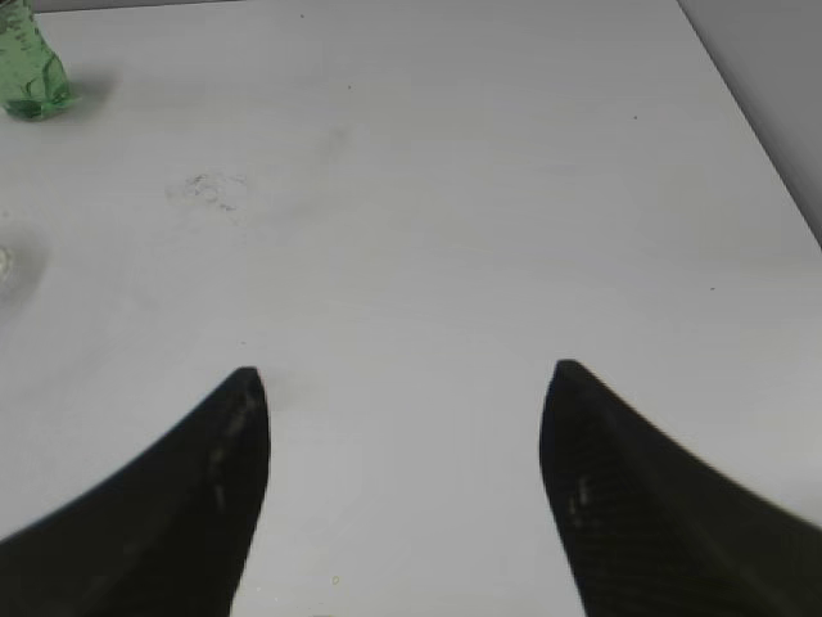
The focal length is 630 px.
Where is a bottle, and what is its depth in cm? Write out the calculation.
Pixel: (35, 93)
Edges: (35, 25), (35, 118)
Size in the image = 118 − 25 = 93 px
Real size ≈ 7.6 cm
Depth = focal length × real size / size in the image = 630 × 7.6 / 93 = 51.5 cm
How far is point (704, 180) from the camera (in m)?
0.466
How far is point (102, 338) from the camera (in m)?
0.397
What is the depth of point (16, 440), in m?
0.358
